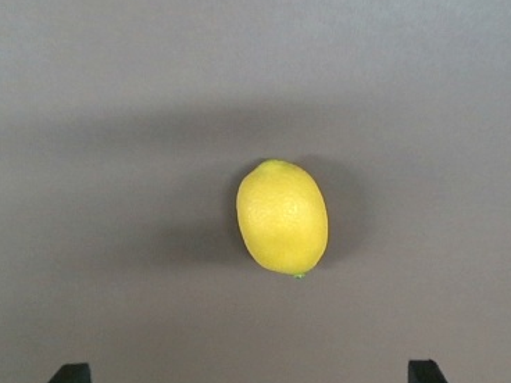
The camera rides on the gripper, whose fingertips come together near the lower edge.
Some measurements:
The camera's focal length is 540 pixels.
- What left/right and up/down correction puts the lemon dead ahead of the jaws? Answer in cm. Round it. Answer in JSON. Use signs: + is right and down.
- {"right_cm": 1, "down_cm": -1}
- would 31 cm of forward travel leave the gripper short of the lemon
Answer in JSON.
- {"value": false}
